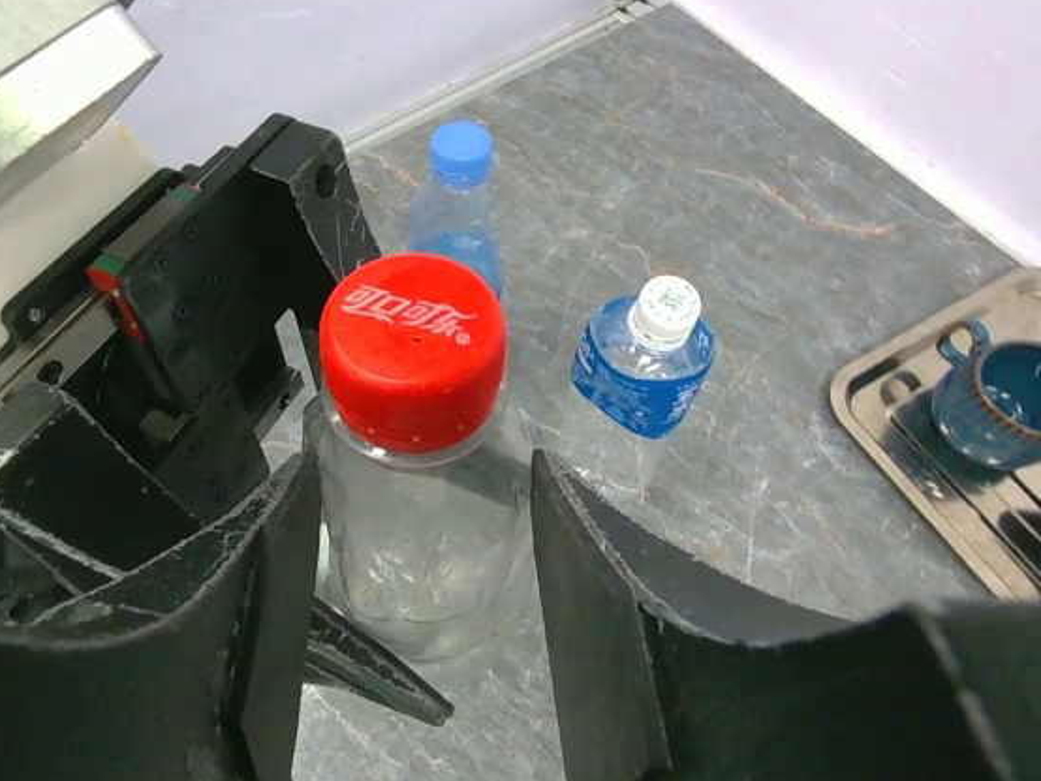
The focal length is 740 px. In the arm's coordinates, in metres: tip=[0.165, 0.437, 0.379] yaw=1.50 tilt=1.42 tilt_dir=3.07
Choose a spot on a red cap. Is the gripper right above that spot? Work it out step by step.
Red cap: pixel (412, 333)
Spot straight below the gripper: (427, 469)
Error right in the picture ≈ -0.001 m
Error up in the picture ≈ 0.003 m
Picture right, in the arm's axes = (cos(yaw), sin(yaw)) = (cos(1.50), sin(1.50)) = (0.071, 0.997)
Picture up, in the arm's axes = (-sin(yaw), cos(yaw)) = (-0.997, 0.071)
Move = error right · picture right + error up · picture up = -0.001 · (0.071, 0.997) + 0.003 · (-0.997, 0.071) = (-0.003, -0.001) m
New position = tip + move = (0.165, 0.437) + (-0.003, -0.001) = (0.162, 0.436) m
Length of the move = √((-0.003)² + (-0.001)²) = 0.003 m
Lined up (within 0.02 m)? 0.003 < 0.02, so yes
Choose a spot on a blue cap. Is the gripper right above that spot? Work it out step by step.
Blue cap: pixel (463, 145)
Spot straight below the gripper: (427, 469)
Error right in the picture ≈ 0.016 m
Error up in the picture ≈ 0.240 m
Picture right, in the arm's axes = (cos(yaw), sin(yaw)) = (cos(1.50), sin(1.50)) = (0.071, 0.997)
Picture up, in the arm's axes = (-sin(yaw), cos(yaw)) = (-0.997, 0.071)
Move = error right · picture right + error up · picture up = 0.016 · (0.071, 0.997) + 0.240 · (-0.997, 0.071) = (-0.238, 0.033) m
New position = tip + move = (0.165, 0.437) + (-0.238, 0.033) = (-0.073, 0.470) m
Length of the move = √((-0.238)² + 0.033²) = 0.240 m
Lined up (within 0.02 m)? 0.240 ≥ 0.02, so no
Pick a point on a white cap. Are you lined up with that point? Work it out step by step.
White cap: pixel (662, 318)
Spot straight below the gripper: (427, 469)
Error right in the picture ≈ 0.110 m
Error up in the picture ≈ 0.143 m
Picture right, in the arm's axes = (cos(yaw), sin(yaw)) = (cos(1.50), sin(1.50)) = (0.071, 0.997)
Picture up, in the arm's axes = (-sin(yaw), cos(yaw)) = (-0.997, 0.071)
Move = error right · picture right + error up · picture up = 0.110 · (0.071, 0.997) + 0.143 · (-0.997, 0.071) = (-0.135, 0.120) m
New position = tip + move = (0.165, 0.437) + (-0.135, 0.120) = (0.030, 0.557) m
Length of the move = √((-0.135)² + 0.120²) = 0.181 m
Lined up (within 0.02 m)? 0.181 ≥ 0.02, so no
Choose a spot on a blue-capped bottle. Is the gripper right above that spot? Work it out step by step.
Blue-capped bottle: pixel (450, 224)
Spot straight below the gripper: (427, 469)
Error right in the picture ≈ 0.010 m
Error up in the picture ≈ 0.231 m
Picture right, in the arm's axes = (cos(yaw), sin(yaw)) = (cos(1.50), sin(1.50)) = (0.071, 0.997)
Picture up, in the arm's axes = (-sin(yaw), cos(yaw)) = (-0.997, 0.071)
Move = error right · picture right + error up · picture up = 0.010 · (0.071, 0.997) + 0.231 · (-0.997, 0.071) = (-0.230, 0.026) m
New position = tip + move = (0.165, 0.437) + (-0.230, 0.026) = (-0.065, 0.463) m
Length of the move = √((-0.230)² + 0.026²) = 0.231 m
Lined up (within 0.02 m)? 0.231 ≥ 0.02, so no
